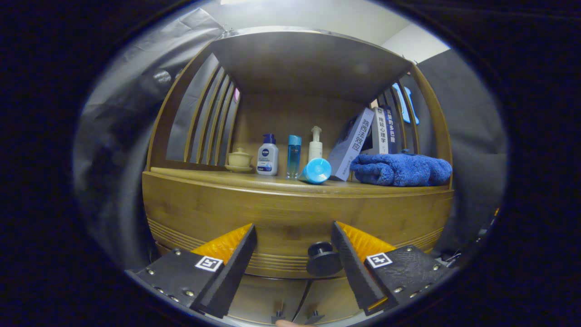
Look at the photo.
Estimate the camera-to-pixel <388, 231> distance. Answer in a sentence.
The camera sees pixel <388, 231> at a depth of 15 cm.
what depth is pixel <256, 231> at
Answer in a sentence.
From the viewpoint of this photo, pixel <256, 231> is 14 cm away.
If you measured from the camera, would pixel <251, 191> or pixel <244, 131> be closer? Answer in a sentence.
Looking at pixel <251, 191> and pixel <244, 131>, what sits nearer the lens is pixel <251, 191>.
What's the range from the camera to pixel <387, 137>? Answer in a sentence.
Relative to the camera, pixel <387, 137> sits at a depth of 35 cm.
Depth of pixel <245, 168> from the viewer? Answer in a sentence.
Pixel <245, 168> has a depth from the camera of 42 cm.
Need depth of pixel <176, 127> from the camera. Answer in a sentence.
Pixel <176, 127> sits 44 cm from the camera.
